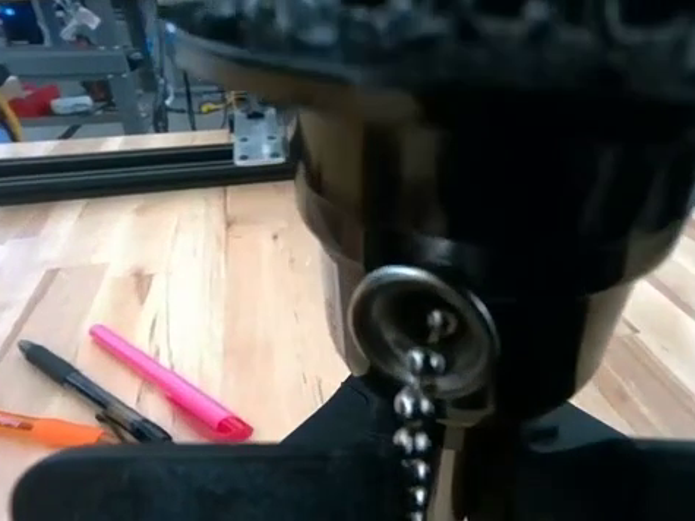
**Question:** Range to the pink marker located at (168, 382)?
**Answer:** 263 mm

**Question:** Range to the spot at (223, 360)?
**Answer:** 286 mm

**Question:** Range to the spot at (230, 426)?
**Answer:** 239 mm

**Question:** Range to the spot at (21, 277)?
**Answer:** 364 mm

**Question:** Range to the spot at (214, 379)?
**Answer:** 274 mm

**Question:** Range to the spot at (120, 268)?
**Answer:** 370 mm

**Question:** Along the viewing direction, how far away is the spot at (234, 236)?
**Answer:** 403 mm

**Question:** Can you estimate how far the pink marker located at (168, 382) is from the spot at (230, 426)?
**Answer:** 47 mm

